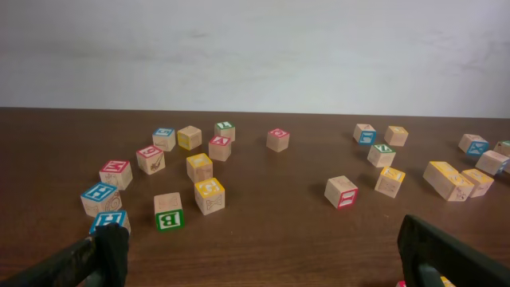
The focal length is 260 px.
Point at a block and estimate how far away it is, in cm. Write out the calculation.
Position in the image: (340, 192)
Edges: (328, 179), (352, 204)
Span in the image = √((352 - 328)² + (204 - 179)²) = 35 px
Real span ≈ 4.8 cm
Distance from the camera = focal length × real span / span in the image = 260 × 4.8 / 35 = 35.7 cm
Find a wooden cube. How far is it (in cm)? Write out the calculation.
Position in the image: (169, 212)
Edges: (165, 194), (171, 229)
Span in the image = √((171 - 165)² + (229 - 194)²) = 36 px
Real span ≈ 4.2 cm
Distance from the camera = focal length × real span / span in the image = 260 × 4.2 / 36 = 30.3 cm
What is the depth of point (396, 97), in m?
0.66
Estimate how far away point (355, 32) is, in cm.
56.9
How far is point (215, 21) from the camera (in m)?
0.53
